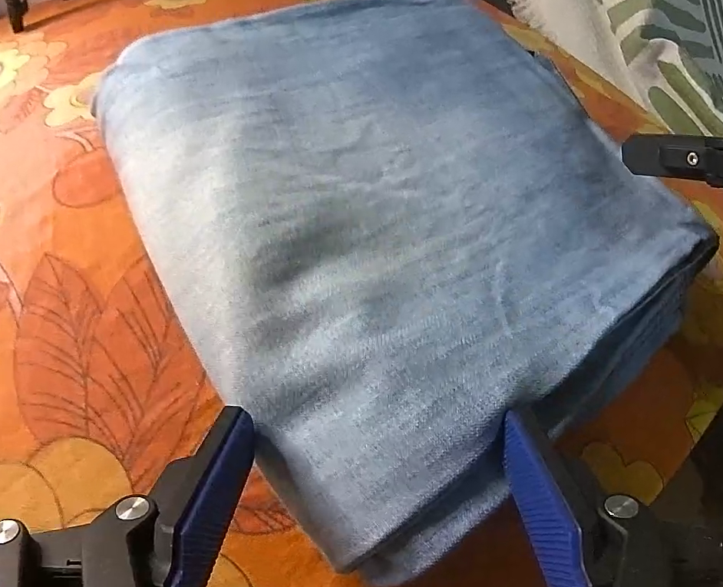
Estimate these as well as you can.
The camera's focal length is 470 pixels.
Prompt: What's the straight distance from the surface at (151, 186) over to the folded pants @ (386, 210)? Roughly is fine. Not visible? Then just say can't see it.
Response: 9 cm.

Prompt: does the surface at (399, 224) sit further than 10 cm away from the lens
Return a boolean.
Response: True

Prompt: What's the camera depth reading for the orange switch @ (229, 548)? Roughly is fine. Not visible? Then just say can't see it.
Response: can't see it

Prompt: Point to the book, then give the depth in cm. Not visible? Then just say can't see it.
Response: can't see it

